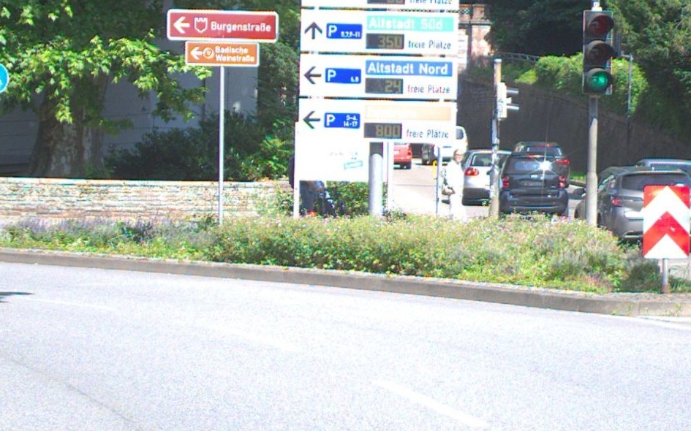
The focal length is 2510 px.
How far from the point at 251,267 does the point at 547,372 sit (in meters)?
13.9

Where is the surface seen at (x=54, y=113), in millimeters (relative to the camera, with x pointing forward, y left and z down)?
(60430, 6999, -2436)

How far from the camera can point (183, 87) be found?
177ft

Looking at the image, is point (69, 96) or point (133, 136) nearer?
point (69, 96)

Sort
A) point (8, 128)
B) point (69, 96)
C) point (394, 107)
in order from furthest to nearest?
point (8, 128) → point (69, 96) → point (394, 107)

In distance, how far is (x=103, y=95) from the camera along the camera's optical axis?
183 feet

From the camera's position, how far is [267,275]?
31585mm

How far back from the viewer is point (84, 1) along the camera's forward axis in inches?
2061

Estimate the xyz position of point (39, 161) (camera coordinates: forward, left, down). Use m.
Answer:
(59.07, 7.19, -1.27)

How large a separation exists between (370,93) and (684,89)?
38193 millimetres

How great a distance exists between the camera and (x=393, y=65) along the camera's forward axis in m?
33.5

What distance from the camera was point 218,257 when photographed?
32.8 m

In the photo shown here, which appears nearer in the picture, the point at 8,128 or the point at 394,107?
the point at 394,107

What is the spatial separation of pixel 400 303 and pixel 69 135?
3045 cm

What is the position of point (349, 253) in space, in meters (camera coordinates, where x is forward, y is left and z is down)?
(31.07, -0.05, 0.47)

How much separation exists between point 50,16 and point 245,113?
31.9 ft

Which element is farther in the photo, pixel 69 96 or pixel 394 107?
pixel 69 96

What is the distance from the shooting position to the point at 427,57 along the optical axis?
3351 centimetres

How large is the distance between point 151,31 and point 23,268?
820 inches

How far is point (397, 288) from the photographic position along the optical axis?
29.3 m

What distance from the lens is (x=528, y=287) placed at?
27.2m

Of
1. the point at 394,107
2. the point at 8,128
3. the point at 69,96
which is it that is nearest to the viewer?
the point at 394,107

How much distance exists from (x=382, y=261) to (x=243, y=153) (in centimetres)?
2499
